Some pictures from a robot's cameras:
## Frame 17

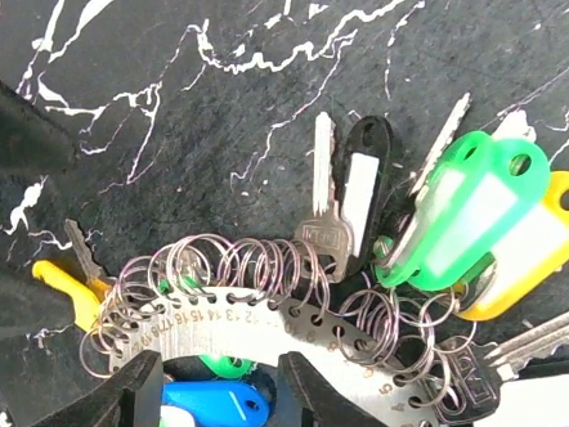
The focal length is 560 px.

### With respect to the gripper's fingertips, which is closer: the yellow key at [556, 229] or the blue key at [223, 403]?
the blue key

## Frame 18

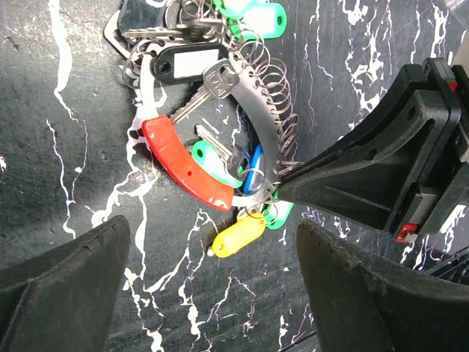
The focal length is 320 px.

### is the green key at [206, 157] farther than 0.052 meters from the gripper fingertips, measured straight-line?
yes

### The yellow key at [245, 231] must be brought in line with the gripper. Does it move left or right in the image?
left

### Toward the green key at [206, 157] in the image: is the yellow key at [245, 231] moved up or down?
up

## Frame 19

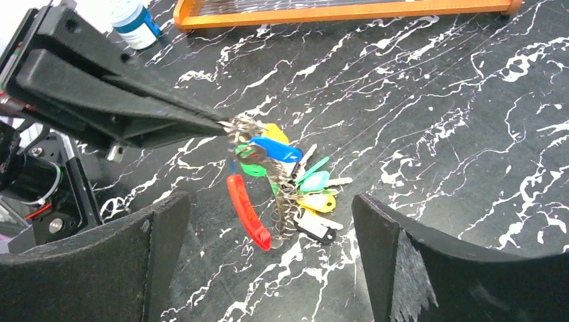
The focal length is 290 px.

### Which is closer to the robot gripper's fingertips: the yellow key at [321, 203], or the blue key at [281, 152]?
the blue key

